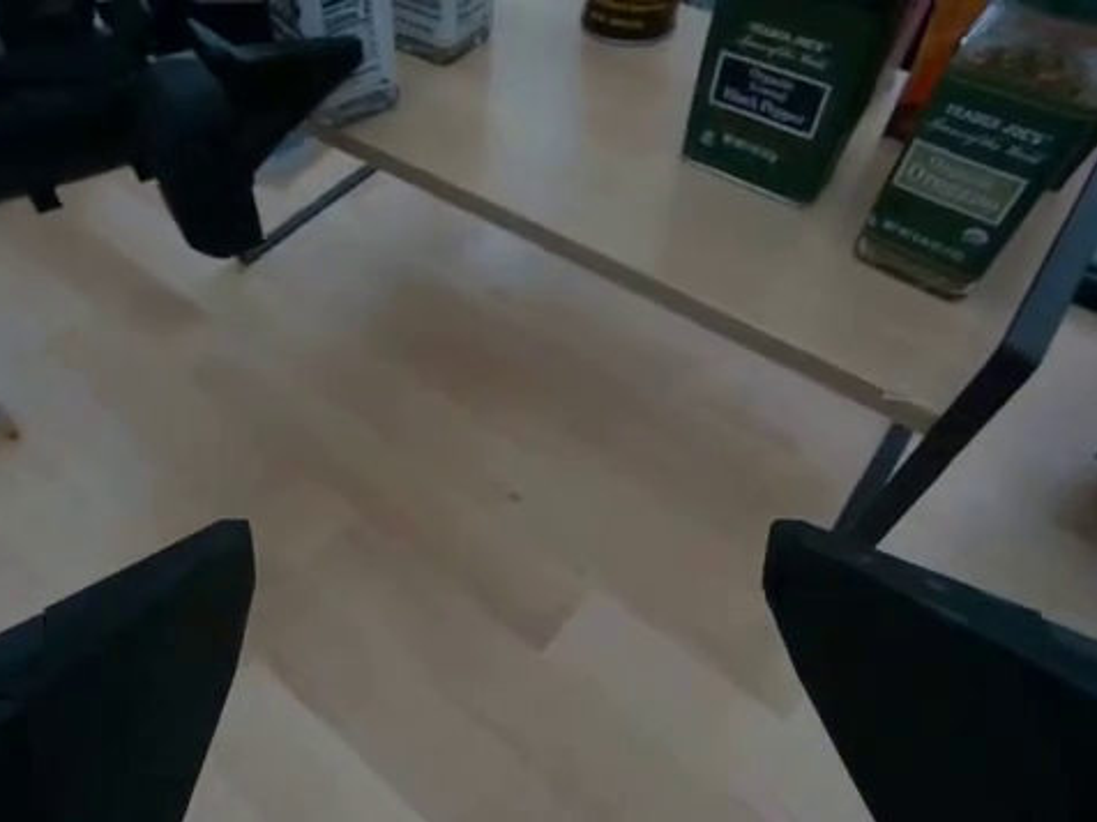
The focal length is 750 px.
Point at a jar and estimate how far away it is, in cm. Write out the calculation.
Location: (1049, 49)
Opposite edges: (938, 84), (1067, 161)
Size in the image = sqrt((1067 - 938)^2 + (161 - 84)^2) = 150 px
Real size ≈ 4.2 cm
Depth = focal length * real size / size in the image = 750 * 4.2 / 150 = 21.0 cm
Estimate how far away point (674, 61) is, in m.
0.366
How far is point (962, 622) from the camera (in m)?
0.071
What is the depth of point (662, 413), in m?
0.423
